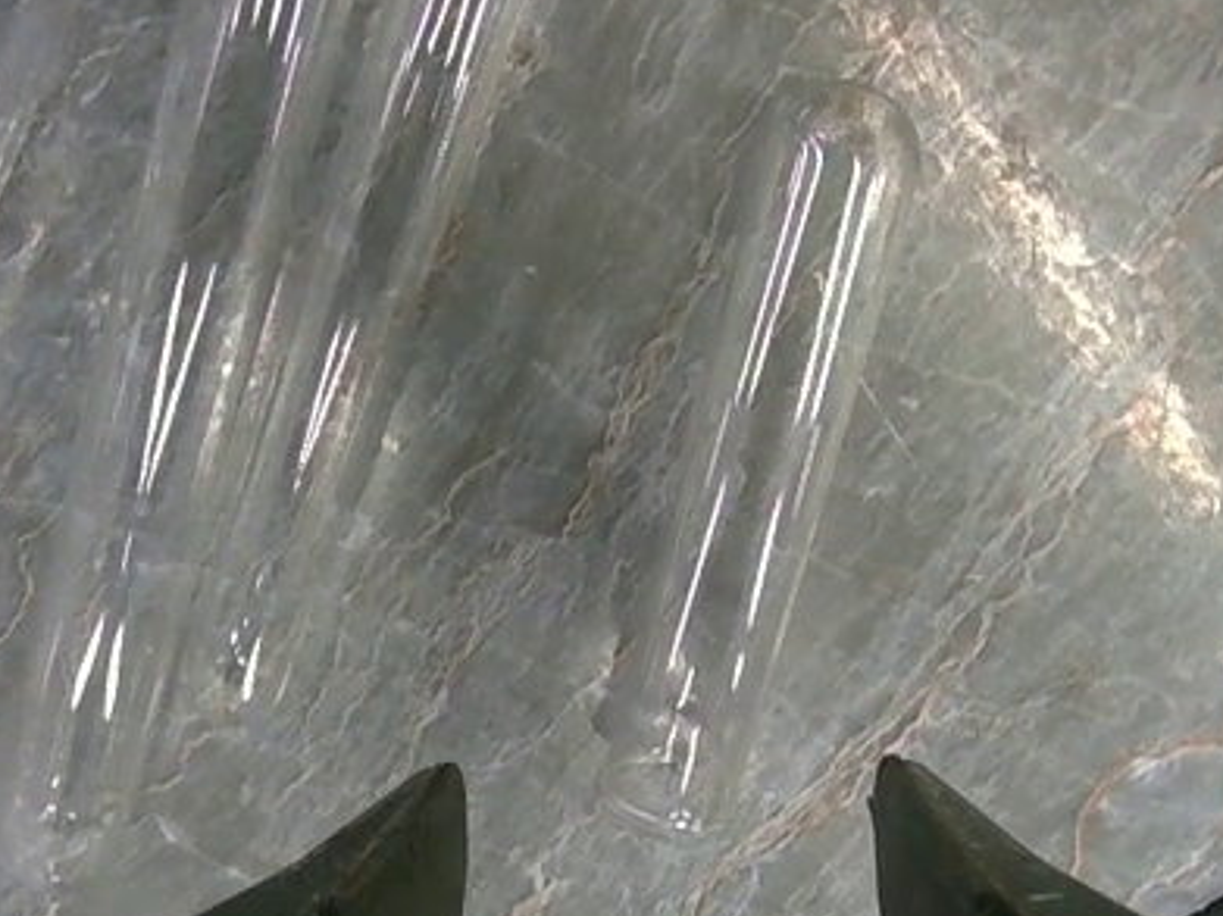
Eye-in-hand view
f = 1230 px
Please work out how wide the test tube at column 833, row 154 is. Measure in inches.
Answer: 0.8 inches
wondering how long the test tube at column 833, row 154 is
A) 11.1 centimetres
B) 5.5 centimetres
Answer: A
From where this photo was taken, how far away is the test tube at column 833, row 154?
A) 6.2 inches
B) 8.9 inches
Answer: A
